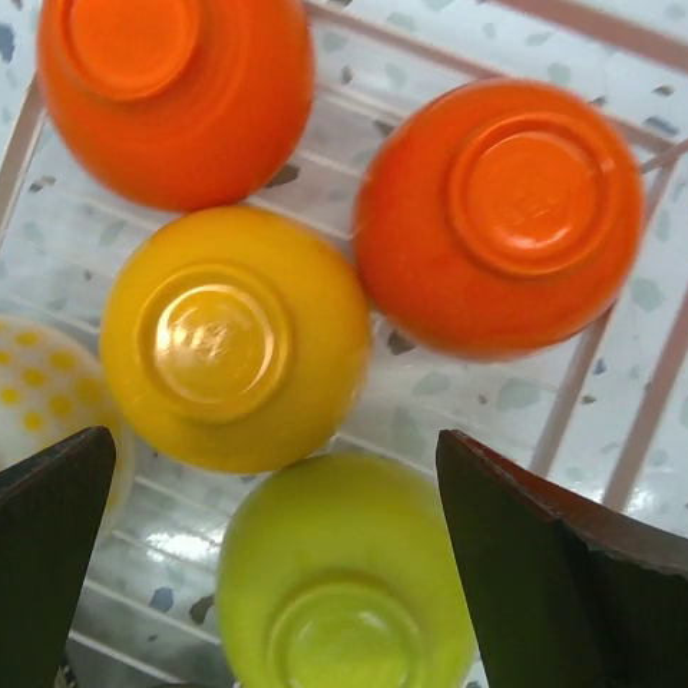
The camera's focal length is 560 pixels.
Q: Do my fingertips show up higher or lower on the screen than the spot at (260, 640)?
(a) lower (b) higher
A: b
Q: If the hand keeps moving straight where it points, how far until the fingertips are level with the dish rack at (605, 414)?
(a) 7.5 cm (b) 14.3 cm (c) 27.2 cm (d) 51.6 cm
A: a
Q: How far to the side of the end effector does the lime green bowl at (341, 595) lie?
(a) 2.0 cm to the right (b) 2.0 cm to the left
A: a
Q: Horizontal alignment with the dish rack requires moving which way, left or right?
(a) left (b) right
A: b
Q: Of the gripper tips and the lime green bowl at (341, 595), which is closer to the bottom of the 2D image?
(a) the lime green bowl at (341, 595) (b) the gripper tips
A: a
